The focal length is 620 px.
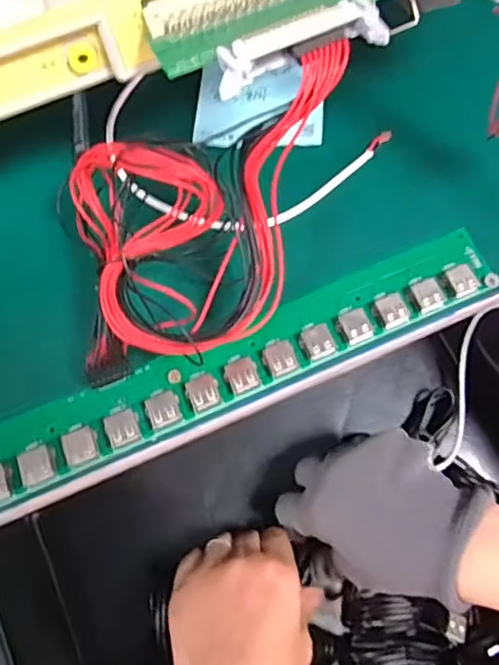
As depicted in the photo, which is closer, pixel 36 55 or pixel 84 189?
pixel 36 55

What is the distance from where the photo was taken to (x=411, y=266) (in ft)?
1.044

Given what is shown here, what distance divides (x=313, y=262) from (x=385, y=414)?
0.209 meters

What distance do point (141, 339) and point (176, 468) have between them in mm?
203

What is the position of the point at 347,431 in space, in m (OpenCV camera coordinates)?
(0.077, 0.074, 0.487)

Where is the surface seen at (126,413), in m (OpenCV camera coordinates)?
(-0.056, 0.036, 0.294)

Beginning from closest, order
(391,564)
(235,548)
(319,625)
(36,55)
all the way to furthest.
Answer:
1. (36,55)
2. (391,564)
3. (235,548)
4. (319,625)

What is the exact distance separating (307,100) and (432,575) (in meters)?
0.256

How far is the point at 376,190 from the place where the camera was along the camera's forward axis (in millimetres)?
334

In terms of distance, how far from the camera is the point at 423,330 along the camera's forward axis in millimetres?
311

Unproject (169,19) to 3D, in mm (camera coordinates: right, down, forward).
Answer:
(-32, -127, 237)

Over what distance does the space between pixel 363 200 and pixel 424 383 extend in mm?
210

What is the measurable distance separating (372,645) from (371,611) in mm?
20

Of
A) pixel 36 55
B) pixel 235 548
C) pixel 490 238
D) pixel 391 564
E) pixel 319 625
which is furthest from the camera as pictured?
pixel 319 625

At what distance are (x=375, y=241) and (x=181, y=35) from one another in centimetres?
14.7

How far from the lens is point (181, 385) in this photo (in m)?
0.300

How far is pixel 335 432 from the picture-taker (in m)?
0.479

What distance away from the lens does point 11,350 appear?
0.314 metres

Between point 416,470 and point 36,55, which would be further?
point 416,470

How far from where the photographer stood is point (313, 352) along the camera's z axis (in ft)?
0.981

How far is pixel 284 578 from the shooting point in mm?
373

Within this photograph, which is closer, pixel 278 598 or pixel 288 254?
pixel 288 254

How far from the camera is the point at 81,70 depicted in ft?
0.828
